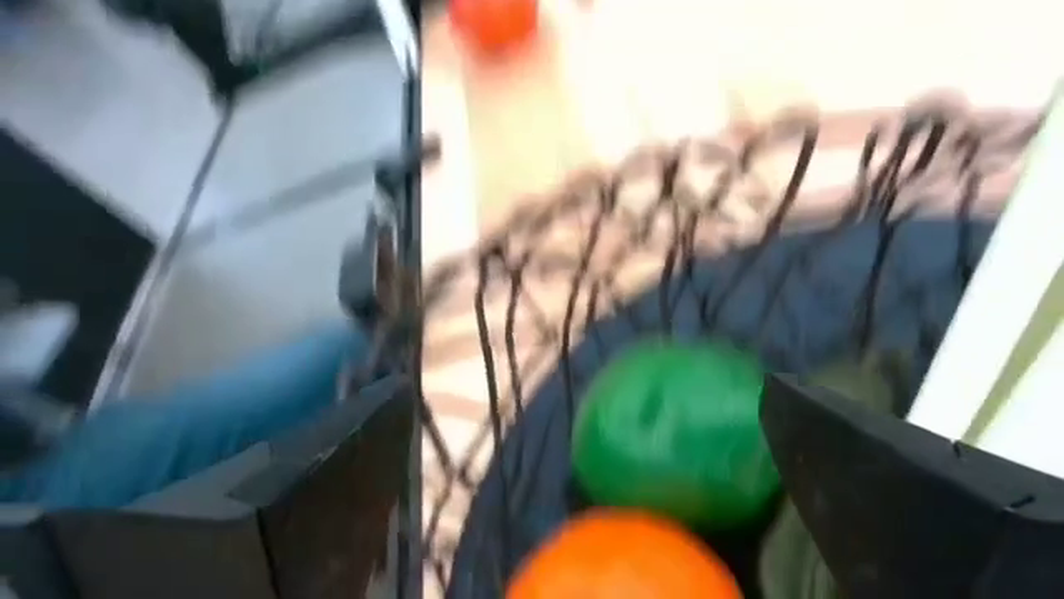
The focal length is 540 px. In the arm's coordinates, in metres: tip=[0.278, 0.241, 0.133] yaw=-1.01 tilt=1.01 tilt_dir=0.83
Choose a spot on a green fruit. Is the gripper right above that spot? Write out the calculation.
Green fruit: at (675, 428)
Where the gripper would land: (658, 486)
Offset right in the picture ≈ 0.008 m
Offset up in the picture ≈ 0.016 m
Picture right, in the arm's axes = (cos(yaw), sin(yaw)) = (cos(-1.01), sin(-1.01)) = (0.532, -0.847)
Picture up, in the arm's axes = (-sin(yaw), cos(yaw)) = (0.847, 0.532)
Move = offset right · picture right + offset up · picture up = 0.008 · (0.532, -0.847) + 0.016 · (0.847, 0.532) = (0.018, 0.002) m
Target = tip + move = (0.278, 0.241) + (0.018, 0.002) = (0.296, 0.243) m
Length of the move = √(0.018² + 0.002²) = 0.018 m
Lined up (within 0.02 m)? 0.018 < 0.02, so yes
